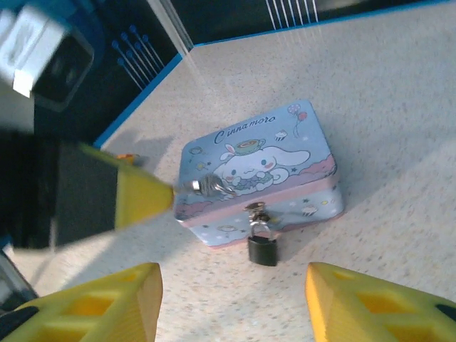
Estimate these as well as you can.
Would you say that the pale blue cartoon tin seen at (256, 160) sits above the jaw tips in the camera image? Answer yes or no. Yes
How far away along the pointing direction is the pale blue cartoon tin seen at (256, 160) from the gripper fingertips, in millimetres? 209 mm
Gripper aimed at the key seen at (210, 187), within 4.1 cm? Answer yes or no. No
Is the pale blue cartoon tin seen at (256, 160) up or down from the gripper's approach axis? Down
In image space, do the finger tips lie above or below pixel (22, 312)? Above
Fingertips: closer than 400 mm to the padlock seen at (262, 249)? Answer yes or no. Yes
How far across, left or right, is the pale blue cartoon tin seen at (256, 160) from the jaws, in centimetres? 3 cm to the right
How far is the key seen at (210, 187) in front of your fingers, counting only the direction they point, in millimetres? 200 mm
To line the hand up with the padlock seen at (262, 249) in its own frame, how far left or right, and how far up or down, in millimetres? 33 mm to the right and 126 mm down
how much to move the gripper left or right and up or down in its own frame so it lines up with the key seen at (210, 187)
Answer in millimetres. 23 mm to the left and 76 mm down
